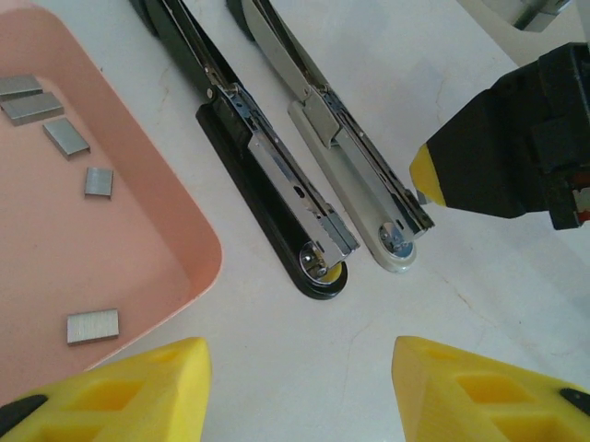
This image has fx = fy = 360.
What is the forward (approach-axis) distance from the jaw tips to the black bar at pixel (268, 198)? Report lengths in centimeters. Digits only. 13.9
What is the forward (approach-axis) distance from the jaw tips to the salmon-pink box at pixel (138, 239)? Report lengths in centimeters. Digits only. 9.6
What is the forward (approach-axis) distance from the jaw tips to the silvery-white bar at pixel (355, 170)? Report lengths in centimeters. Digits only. 19.1
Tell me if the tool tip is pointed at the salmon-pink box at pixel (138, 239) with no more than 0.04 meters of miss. no
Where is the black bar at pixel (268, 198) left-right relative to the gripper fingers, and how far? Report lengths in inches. 0.8 to the left
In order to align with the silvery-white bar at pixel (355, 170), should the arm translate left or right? right
